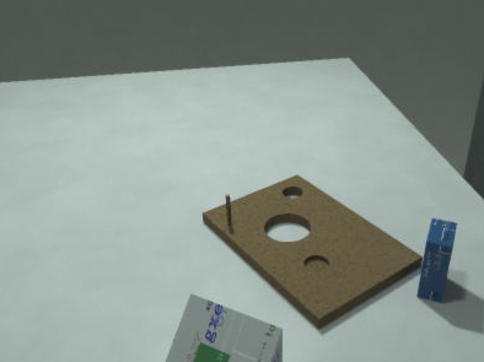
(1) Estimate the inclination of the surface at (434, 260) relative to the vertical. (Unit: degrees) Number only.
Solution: 0
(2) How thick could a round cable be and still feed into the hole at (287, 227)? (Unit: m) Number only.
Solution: 0.047
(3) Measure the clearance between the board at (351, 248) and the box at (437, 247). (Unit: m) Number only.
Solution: 0.006
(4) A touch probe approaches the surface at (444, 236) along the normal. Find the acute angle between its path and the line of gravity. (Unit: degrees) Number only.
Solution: 0
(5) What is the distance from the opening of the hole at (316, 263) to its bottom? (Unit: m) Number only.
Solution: 0.005
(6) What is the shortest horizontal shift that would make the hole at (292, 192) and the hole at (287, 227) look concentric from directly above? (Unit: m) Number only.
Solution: 0.064
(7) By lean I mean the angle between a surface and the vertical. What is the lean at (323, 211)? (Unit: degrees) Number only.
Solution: 90
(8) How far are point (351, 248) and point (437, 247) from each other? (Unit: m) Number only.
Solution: 0.095
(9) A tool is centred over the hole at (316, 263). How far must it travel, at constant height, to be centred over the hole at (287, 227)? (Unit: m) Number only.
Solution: 0.060
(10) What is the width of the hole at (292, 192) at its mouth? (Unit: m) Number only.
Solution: 0.023
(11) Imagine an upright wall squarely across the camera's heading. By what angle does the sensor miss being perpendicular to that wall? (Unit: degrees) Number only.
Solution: 58
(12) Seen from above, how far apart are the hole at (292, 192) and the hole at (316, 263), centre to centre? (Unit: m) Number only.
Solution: 0.120
